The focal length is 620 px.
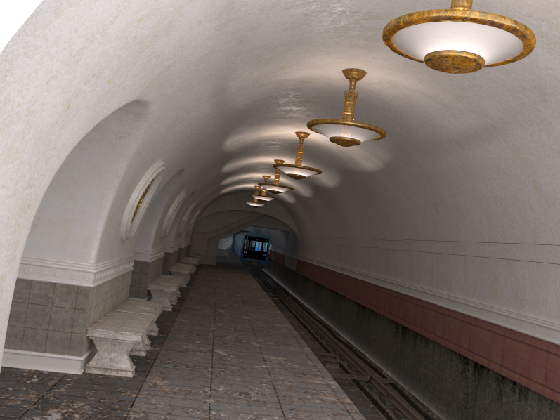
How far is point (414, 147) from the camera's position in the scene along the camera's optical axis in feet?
33.4

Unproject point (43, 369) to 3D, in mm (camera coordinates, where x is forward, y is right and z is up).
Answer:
(6895, -2598, -1754)

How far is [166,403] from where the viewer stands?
6224 mm

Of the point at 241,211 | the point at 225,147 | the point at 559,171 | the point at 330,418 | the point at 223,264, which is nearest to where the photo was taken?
the point at 330,418

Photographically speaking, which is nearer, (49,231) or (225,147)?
(49,231)

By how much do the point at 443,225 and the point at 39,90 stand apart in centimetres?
891

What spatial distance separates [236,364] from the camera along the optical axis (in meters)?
8.57

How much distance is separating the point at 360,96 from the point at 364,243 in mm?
9124

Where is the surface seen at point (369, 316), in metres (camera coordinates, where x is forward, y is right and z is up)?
(16.92, 2.44, -2.91)

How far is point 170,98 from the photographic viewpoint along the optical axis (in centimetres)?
625

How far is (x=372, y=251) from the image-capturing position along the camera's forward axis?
1692 centimetres

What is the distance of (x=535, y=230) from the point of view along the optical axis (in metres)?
7.95

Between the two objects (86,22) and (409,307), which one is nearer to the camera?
(86,22)

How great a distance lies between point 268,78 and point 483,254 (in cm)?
450

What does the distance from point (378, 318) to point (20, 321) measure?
10688mm

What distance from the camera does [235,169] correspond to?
62.2 feet

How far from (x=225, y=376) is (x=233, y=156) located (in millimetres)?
8147

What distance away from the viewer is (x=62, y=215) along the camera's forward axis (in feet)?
22.9

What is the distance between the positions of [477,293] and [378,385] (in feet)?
12.0

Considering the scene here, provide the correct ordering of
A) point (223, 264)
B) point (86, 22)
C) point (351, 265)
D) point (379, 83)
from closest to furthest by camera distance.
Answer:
point (86, 22) → point (379, 83) → point (351, 265) → point (223, 264)

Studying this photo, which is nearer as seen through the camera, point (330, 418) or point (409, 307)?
point (330, 418)

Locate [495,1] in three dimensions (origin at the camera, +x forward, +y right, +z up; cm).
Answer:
(513, 177, 172)

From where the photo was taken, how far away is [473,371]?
9.93m
